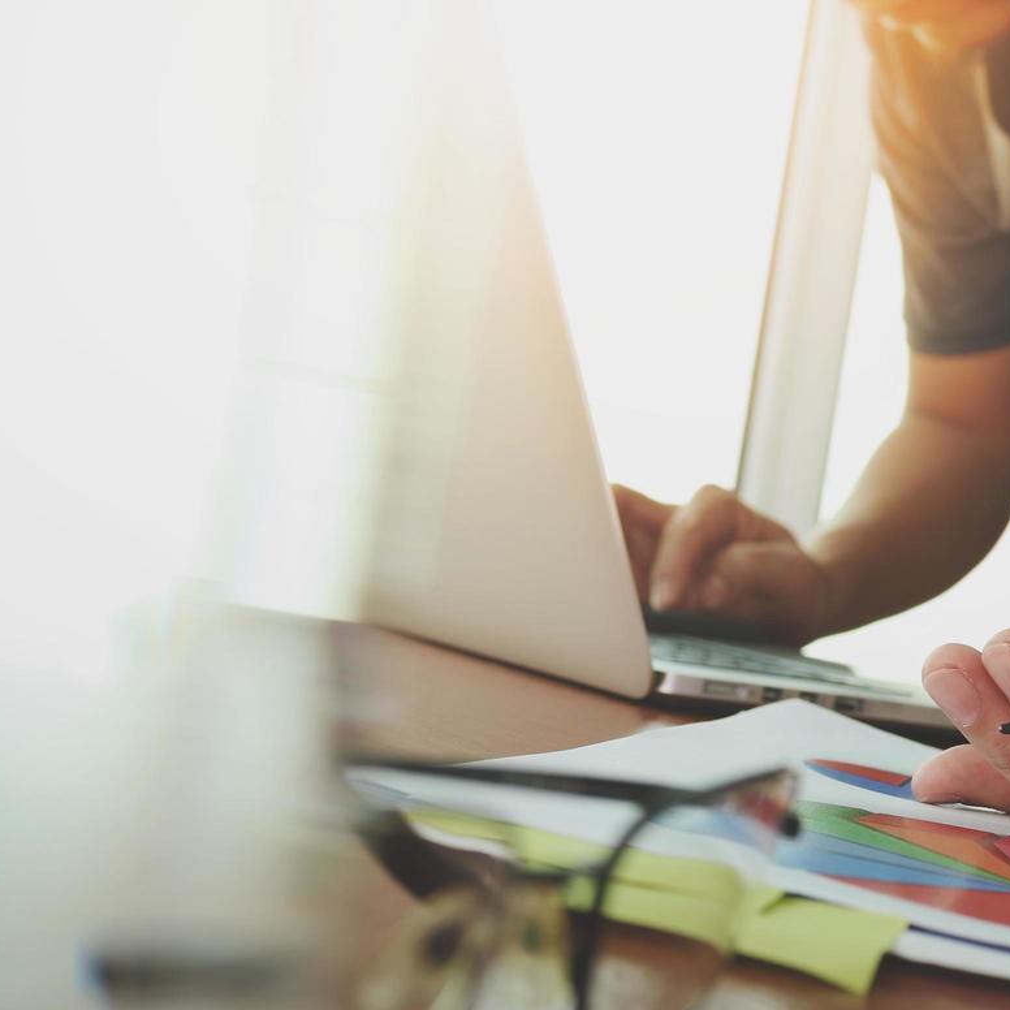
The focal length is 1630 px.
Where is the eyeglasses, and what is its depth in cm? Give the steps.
Location: (496, 913)
Endpoints: (111, 987), (789, 815)
Size in the image = sqrt((789 - 111)^2 + (987 - 815)^2) = 699 px
Real size ≈ 11.5 cm
Depth = focal length * real size / size in the image = 1630 * 11.5 / 699 = 26.8 cm
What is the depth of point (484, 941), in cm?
25.3
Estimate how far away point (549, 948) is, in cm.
26.6
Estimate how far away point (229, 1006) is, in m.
0.225
